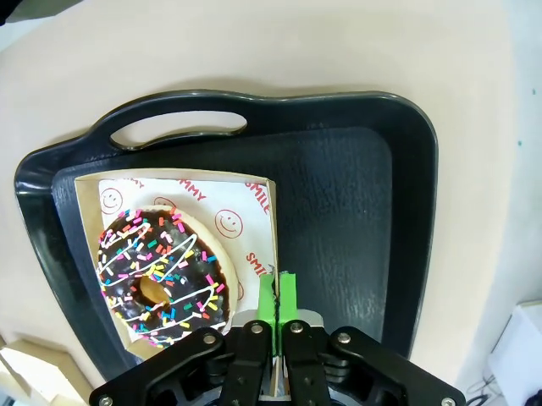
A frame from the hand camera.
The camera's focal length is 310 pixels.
1. Distance of the surface at x=299, y=240 from the lens?
19.7 cm
2. Distance of the black tray seen at x=339, y=211 from the lens?
18.8 cm
3. Distance of the sprinkled dark donut seen at x=162, y=274 from the lens?
16.0 cm
4. Distance of the cardboard box seen at x=258, y=190 from the lens?
15.5 cm
5. Distance of the surface at x=20, y=127 from the lens?
18.5 cm
6. Distance of the surface at x=327, y=48 from the lens?
15.7 cm
7. Find the distance between the surface at x=100, y=27 and the camera.
15.6 cm
8. So is the surface at x=13, y=131 further from the camera than 40 cm, would you say? Return a boolean.
False
